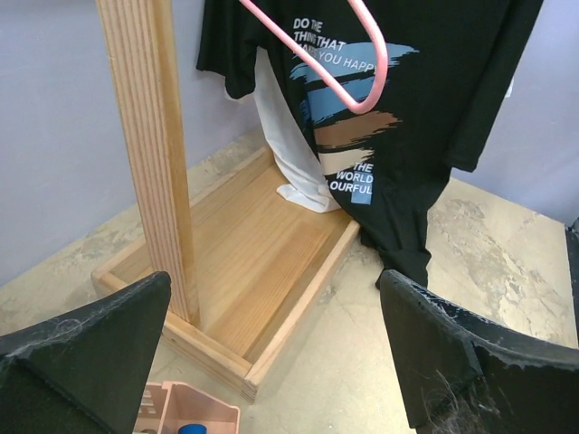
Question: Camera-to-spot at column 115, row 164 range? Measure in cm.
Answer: Approx. 51.8 centimetres.

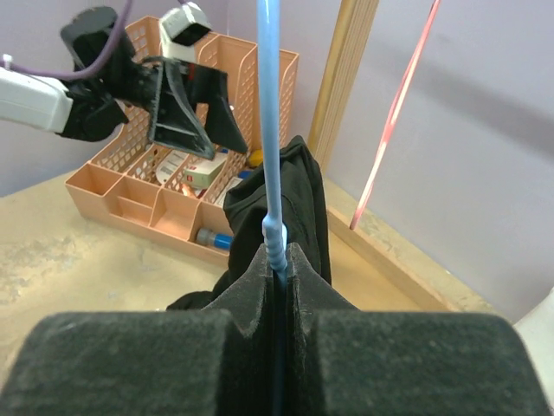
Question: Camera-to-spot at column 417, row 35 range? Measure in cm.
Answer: Approx. 53.2 centimetres.

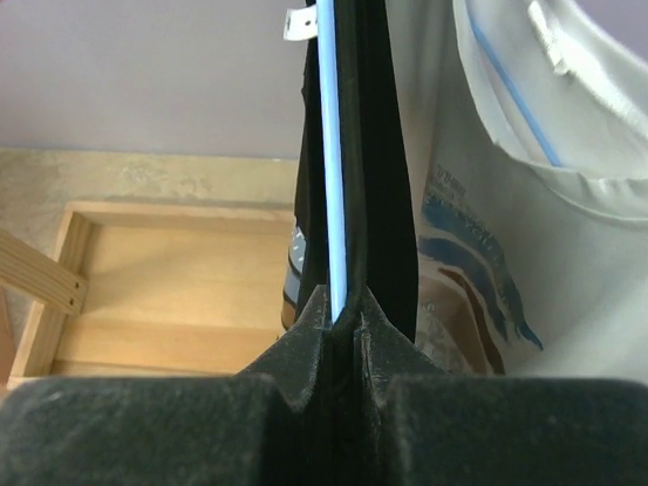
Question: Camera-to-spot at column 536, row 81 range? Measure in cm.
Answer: Approx. 20.3 centimetres.

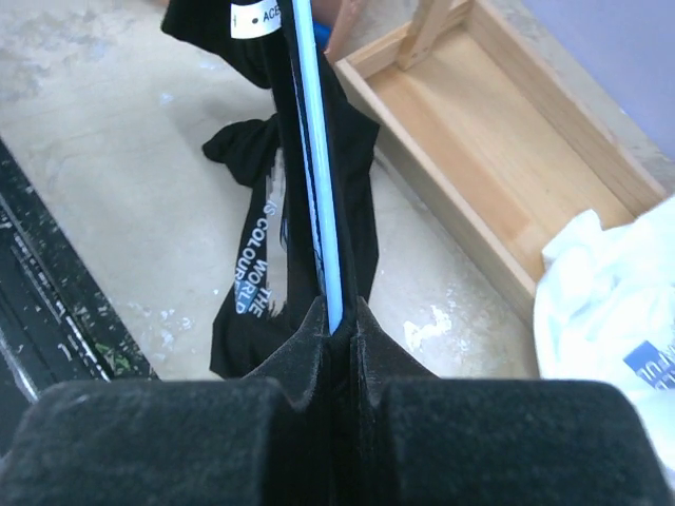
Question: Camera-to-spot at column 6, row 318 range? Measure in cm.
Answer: Approx. 42.2 centimetres.

